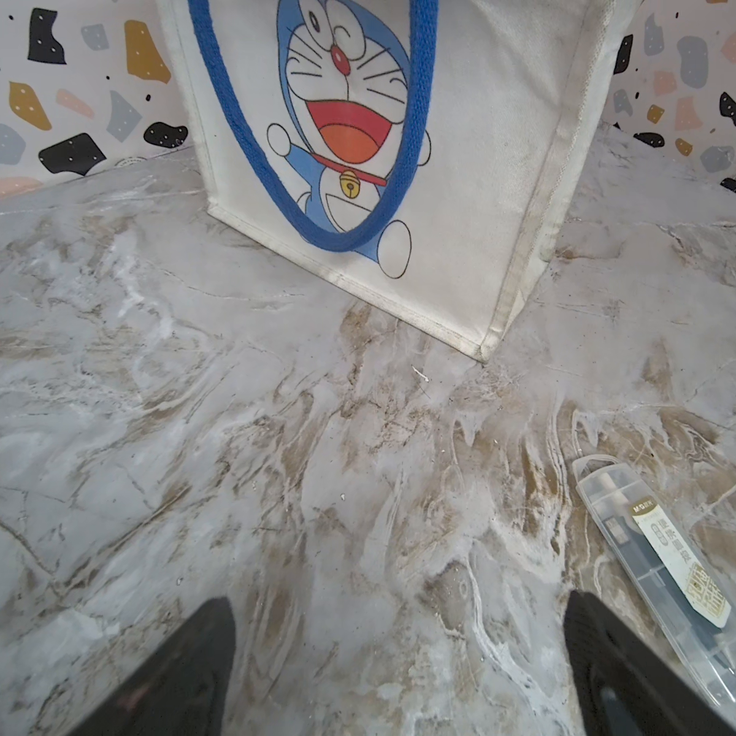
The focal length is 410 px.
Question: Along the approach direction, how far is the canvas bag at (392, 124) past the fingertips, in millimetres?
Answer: roughly 231 mm

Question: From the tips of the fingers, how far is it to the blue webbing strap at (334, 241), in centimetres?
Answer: roughly 26.7 cm

